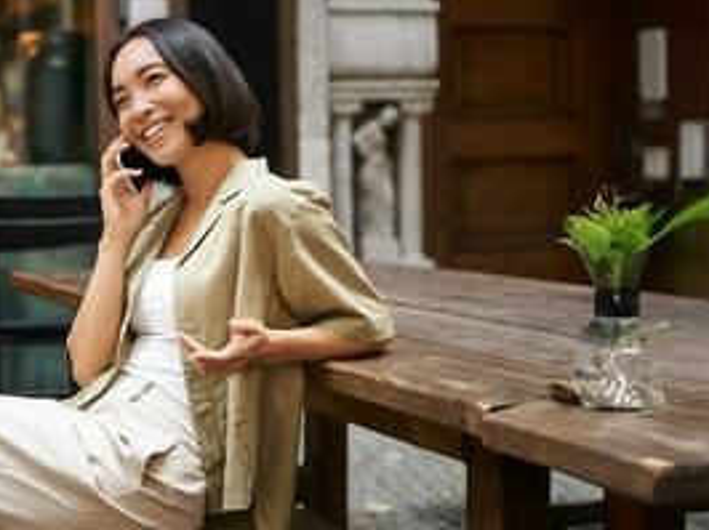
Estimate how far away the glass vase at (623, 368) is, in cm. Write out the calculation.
Edge pixels: (570, 374), (662, 374)
True size ≈ 12.8 cm
Apparent size = 662 - 570 = 92 px
Focal length ≈ 1770 px
Depth = focal length · true size / apparent size = 1770 · 12.8 / 92 = 246.3 cm
